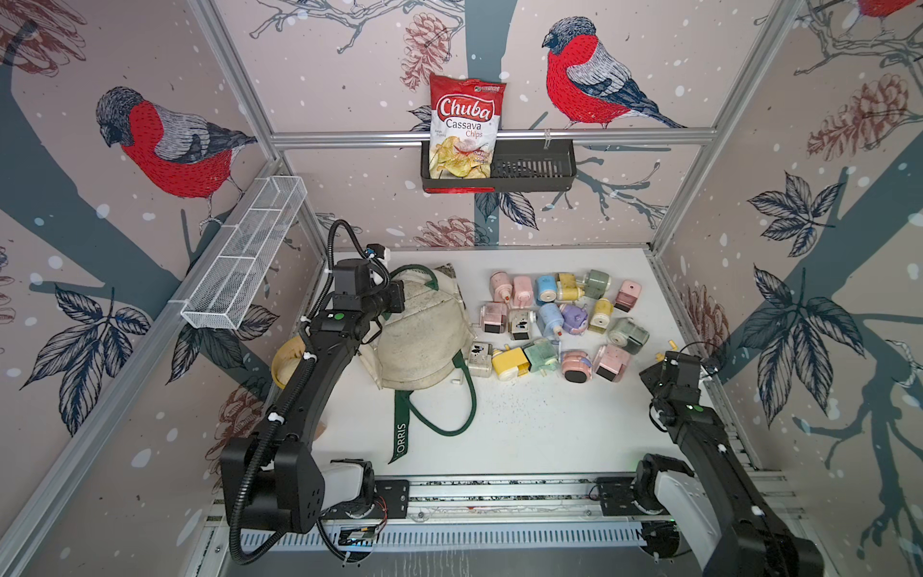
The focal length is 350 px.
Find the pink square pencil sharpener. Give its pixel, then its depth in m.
(627, 294), 1.031 m
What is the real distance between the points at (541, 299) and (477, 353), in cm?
25.8
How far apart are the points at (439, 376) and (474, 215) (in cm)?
54.9
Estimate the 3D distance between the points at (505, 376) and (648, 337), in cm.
40.7
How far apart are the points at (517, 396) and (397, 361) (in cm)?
33.5
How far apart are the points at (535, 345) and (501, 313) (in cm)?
13.6
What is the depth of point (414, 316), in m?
1.043
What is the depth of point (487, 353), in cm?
92.5
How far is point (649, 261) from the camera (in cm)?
122.1
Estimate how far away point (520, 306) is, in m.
1.055
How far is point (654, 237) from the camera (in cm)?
124.7
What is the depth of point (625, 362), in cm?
90.3
